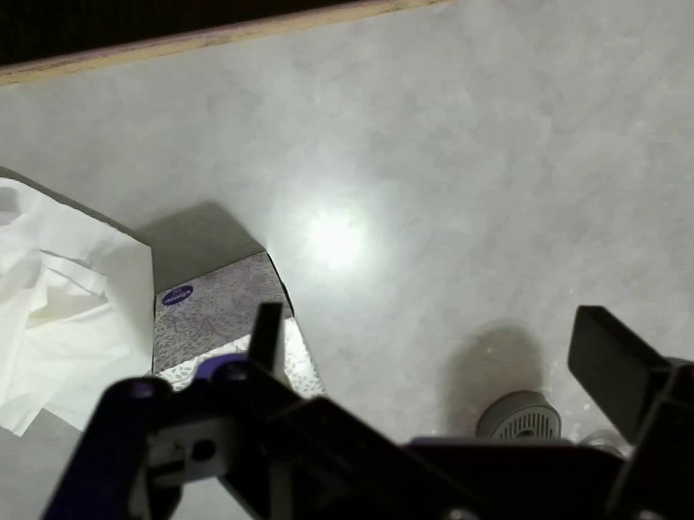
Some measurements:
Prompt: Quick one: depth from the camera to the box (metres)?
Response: 0.431

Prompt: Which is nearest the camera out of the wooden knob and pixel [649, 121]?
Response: Not in this picture

